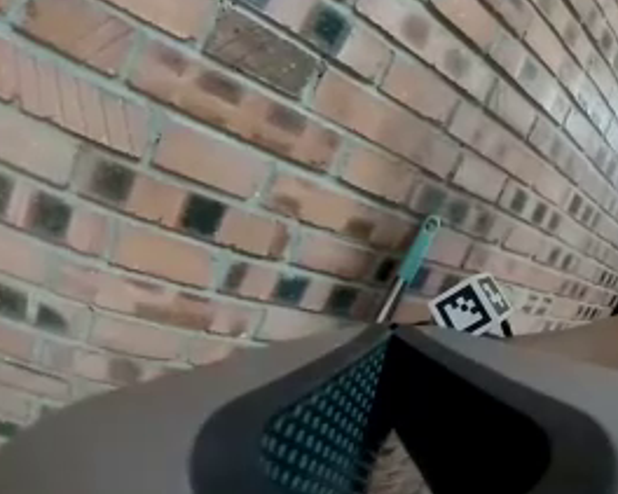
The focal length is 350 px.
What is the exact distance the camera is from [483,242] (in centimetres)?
56.0

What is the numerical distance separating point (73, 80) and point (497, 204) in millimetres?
594

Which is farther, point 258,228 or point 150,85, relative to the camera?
point 258,228

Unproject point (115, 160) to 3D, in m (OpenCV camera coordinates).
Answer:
(-0.194, -0.077, 0.337)

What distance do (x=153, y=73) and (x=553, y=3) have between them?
0.576 meters

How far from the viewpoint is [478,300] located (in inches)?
15.48

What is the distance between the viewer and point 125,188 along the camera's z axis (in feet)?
1.159

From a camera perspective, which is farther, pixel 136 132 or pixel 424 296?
pixel 424 296

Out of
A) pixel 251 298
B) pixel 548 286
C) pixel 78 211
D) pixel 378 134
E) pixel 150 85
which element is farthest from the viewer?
pixel 548 286

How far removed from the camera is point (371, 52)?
0.350 metres

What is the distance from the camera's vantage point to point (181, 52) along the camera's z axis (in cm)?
30.3

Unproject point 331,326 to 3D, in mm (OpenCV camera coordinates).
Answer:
(30, 117, 532)

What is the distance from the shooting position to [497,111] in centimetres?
44.1

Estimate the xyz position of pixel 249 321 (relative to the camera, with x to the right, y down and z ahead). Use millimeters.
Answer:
(-78, 98, 481)

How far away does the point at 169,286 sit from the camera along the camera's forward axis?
0.422m

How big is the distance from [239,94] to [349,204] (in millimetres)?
189

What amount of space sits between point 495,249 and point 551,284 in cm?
28.3

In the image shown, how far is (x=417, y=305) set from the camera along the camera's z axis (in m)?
0.575

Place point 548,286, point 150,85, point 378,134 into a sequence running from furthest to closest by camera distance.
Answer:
point 548,286 > point 378,134 > point 150,85

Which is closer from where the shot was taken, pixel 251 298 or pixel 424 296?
pixel 251 298

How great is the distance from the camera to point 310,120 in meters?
0.372

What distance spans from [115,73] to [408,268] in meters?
0.427

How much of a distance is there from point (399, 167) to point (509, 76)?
0.226 meters
